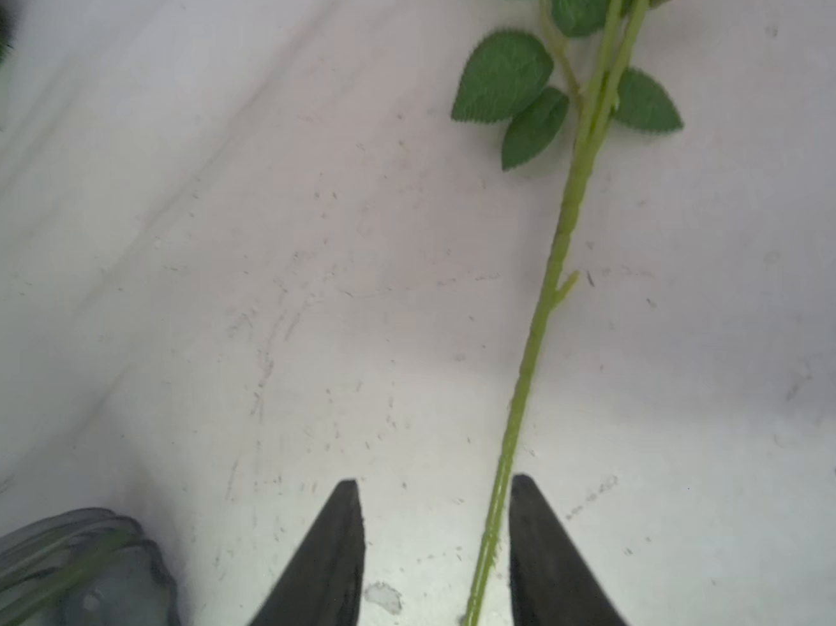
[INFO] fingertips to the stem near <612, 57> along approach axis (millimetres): 108
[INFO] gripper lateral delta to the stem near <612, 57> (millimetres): right 65
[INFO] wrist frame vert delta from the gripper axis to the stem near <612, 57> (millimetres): up 80
